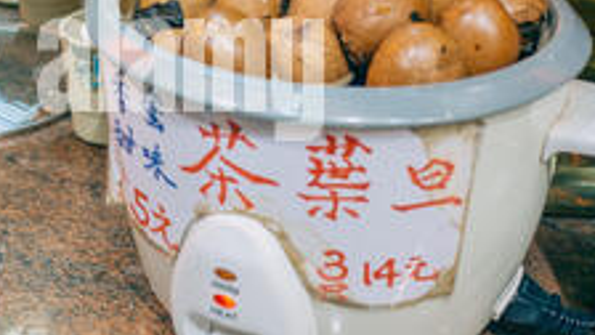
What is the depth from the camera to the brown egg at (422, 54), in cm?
44.8
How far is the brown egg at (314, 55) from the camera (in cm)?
46.3
